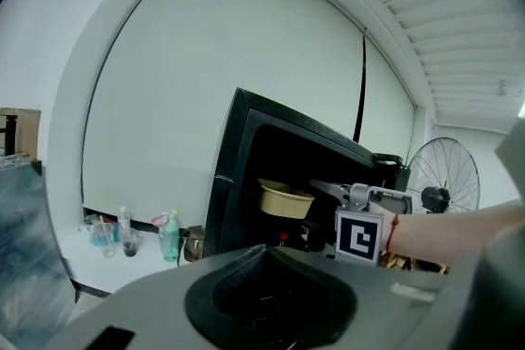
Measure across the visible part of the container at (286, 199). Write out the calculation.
Actual span ~ 9.9 cm
Edge pixels: (261, 196), (310, 206)
Span in pixels = sqrt((310 - 261)**2 + (206 - 196)**2) = 50 px
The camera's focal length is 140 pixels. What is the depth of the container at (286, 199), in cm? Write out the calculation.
Distance = focal length * actual span / span in pixels = 140 * 9.9 / 50 = 27.7 cm
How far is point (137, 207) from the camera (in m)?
0.589
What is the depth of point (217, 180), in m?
0.160
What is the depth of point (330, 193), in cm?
23.4
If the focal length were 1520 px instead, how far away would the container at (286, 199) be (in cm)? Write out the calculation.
Distance = focal length * actual span / span in pixels = 1520 * 9.9 / 50 = 301.0 cm
